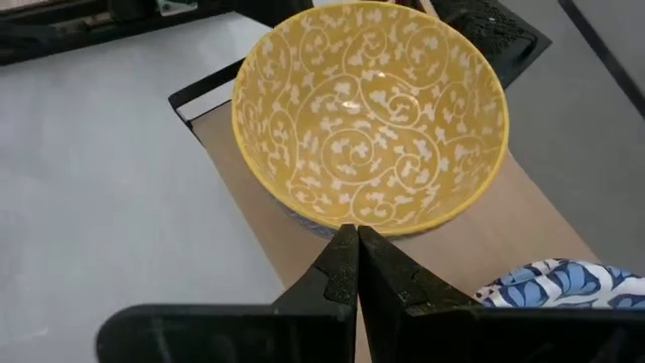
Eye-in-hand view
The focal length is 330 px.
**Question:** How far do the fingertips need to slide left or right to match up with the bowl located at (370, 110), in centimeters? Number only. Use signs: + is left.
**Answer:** -1.8

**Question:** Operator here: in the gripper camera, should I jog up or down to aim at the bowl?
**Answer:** up

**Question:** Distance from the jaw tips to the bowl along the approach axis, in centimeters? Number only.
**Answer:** 10.8

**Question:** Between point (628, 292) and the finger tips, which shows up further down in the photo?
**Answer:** point (628, 292)

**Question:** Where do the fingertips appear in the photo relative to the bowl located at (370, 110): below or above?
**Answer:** below

